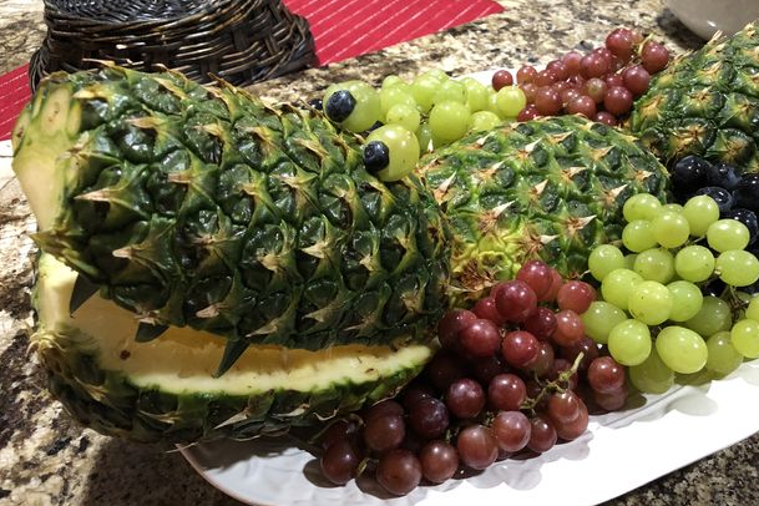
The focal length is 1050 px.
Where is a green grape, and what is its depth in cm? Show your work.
Location: (396, 151)
Opposite edges: (390, 125), (403, 177)
Size in the image = √((403 − 390)² + (177 − 125)²) = 54 px
Real size ≈ 2.4 cm
Distance = focal length × real size ÷ size in the image = 1050 × 2.4 ÷ 54 = 46.7 cm
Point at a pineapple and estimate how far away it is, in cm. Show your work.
Location: (227, 213)
Opposite edges: (14, 135), (444, 295)
Size in the image = √((444 − 14)² + (295 − 135)²) = 459 px
Real size ≈ 18.3 cm
Distance = focal length × real size ÷ size in the image = 1050 × 18.3 ÷ 459 = 41.9 cm
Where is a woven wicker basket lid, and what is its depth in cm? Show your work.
Location: (175, 19)
Opposite edges: (45, 14), (307, 24)
Size in the image = √((307 − 45)² + (24 − 14)²) = 262 px
Real size ≈ 22.2 cm
Distance = focal length × real size ÷ size in the image = 1050 × 22.2 ÷ 262 = 89.0 cm
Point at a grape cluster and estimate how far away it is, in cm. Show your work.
Location: (485, 388)
Opposite edges: (330, 480), (595, 298)
Size in the image = √((595 − 330)² + (480 − 298)²) = 321 px
Real size ≈ 15.1 cm
Distance = focal length × real size ÷ size in the image = 1050 × 15.1 ÷ 321 = 49.4 cm
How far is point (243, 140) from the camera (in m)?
0.426
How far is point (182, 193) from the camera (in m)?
0.403
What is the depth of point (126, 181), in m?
0.394
